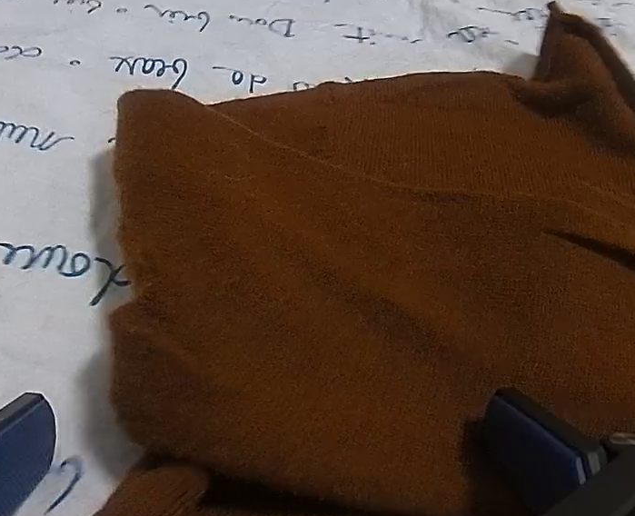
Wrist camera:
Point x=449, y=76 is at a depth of 29.5 cm.
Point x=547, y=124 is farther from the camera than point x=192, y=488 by 14.8 cm.
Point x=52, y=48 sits 29.6 cm from the camera.
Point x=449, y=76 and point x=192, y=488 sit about 22.4 cm from each other.
